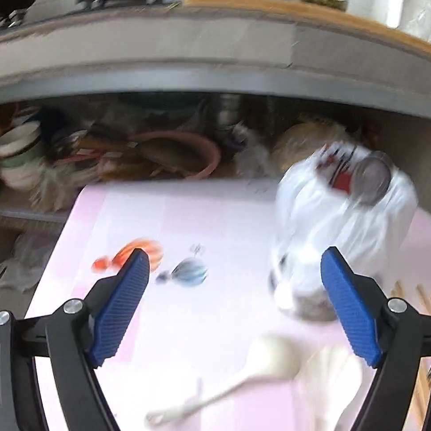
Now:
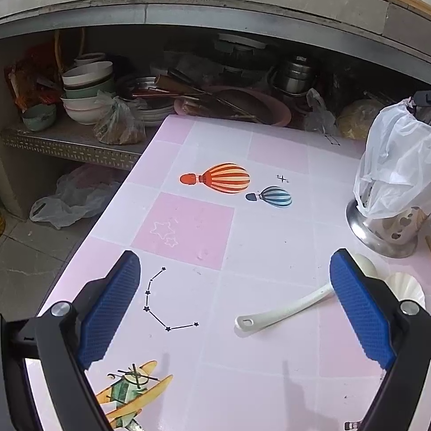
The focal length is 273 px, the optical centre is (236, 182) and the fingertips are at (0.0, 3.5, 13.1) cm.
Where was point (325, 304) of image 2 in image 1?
[240, 392]
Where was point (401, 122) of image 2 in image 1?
[306, 193]
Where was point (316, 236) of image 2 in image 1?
[232, 313]
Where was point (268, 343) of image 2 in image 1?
out of view
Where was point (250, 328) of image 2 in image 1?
[160, 424]
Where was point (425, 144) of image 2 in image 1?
[335, 221]
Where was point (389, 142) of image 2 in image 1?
[293, 217]
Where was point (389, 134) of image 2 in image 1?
[293, 208]
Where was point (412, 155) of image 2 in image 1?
[322, 232]
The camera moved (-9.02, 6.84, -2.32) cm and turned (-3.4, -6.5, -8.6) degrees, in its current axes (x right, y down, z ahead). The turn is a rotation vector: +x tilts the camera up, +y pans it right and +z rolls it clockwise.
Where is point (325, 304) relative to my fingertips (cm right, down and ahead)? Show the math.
Same point in image 1: (240, 392)
Lens distortion: too large to triangulate
Depth by eye ≈ 24.2 cm
Right of the camera ≈ 8.9 cm
Down from the camera ≈ 12.1 cm
Offset = (right, down, depth) - fingertips = (8.9, 12.1, 24.2) - (0.0, 3.5, 13.1) = (8.9, 8.6, 11.1) cm
Would closing now pinch that exact spot? no
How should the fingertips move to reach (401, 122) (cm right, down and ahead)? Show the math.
Same point in image 1: (306, 193)
Lens distortion: too large to triangulate
Depth by eye ≈ 24.0 cm
Right of the camera ≈ 17.1 cm
Down from the camera ≈ -6.2 cm
Offset = (right, down, depth) - fingertips = (17.1, -6.2, 24.0) - (0.0, 3.5, 13.1) = (17.1, -9.7, 10.9) cm
Would closing now pinch that exact spot? no
